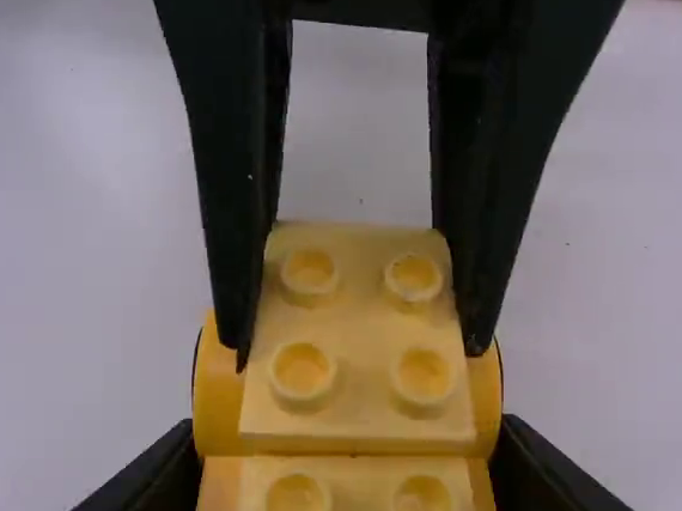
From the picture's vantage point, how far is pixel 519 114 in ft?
0.202

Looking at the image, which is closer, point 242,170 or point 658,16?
point 242,170

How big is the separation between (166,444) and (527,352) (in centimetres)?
9.1

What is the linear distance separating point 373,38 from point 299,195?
0.129m

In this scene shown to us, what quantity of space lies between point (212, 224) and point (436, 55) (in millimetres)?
68

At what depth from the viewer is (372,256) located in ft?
0.267

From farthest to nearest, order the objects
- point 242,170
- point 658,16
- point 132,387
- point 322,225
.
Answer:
point 658,16, point 132,387, point 322,225, point 242,170

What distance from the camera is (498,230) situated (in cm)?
6.7

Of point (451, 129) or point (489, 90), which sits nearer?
point (489, 90)

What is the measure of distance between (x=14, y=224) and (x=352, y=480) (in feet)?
0.461

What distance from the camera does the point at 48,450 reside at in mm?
102

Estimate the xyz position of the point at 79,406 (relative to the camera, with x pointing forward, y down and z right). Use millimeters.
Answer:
(109, 35, -61)

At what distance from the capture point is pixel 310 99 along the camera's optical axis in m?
0.203

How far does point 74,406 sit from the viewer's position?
0.109m

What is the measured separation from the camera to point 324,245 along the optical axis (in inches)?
3.21

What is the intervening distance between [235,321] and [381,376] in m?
0.023

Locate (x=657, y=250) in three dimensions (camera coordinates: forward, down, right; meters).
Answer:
(0.150, -0.002, 0.103)

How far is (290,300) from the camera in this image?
0.076m

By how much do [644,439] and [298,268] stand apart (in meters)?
0.094

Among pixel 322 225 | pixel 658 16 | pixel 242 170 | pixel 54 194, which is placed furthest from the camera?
pixel 658 16

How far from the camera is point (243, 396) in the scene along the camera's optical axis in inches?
2.70

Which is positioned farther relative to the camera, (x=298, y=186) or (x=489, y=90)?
(x=298, y=186)

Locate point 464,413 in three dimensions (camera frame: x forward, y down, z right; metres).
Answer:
(0.064, 0.022, 0.017)
